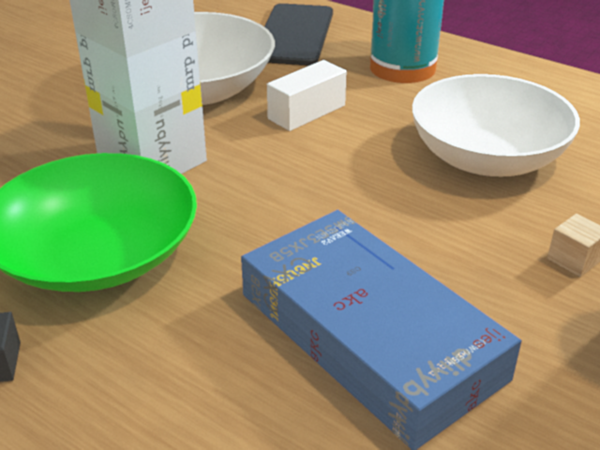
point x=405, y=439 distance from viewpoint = 46.2 centimetres
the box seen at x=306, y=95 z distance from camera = 73.9 centimetres
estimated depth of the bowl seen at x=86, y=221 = 62.9 centimetres
